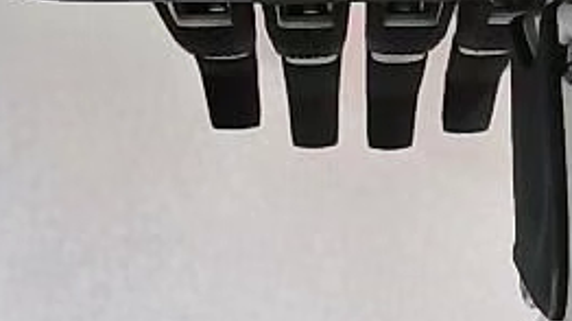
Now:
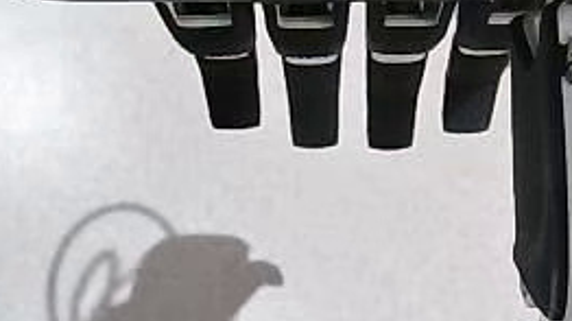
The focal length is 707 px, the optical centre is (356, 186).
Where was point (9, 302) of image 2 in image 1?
out of view
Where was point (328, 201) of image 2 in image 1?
out of view
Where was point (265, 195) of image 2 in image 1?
out of view
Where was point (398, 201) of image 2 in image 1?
out of view
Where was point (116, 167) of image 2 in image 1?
out of view
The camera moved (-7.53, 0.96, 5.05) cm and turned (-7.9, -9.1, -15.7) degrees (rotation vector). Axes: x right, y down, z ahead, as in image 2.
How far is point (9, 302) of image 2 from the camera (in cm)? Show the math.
In image 1: out of view, so can't triangulate
Depth by eye ≈ 55.2 cm
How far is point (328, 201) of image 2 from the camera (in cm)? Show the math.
In image 1: out of view, so can't triangulate
Depth by eye ≈ 64.0 cm
